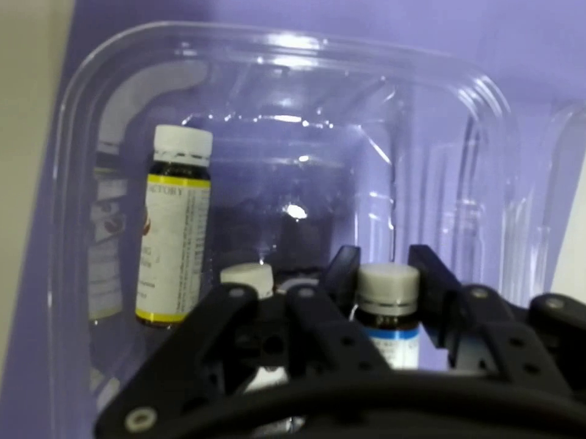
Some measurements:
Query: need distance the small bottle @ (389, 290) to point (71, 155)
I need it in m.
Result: 0.137
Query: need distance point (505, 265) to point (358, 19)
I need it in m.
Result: 0.153
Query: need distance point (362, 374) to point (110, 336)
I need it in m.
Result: 0.143
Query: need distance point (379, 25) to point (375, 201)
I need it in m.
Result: 0.085
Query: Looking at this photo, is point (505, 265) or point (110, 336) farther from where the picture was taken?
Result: point (505, 265)
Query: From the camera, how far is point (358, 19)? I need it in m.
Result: 0.213
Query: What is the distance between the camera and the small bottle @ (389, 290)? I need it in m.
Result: 0.143
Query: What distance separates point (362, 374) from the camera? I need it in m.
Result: 0.085
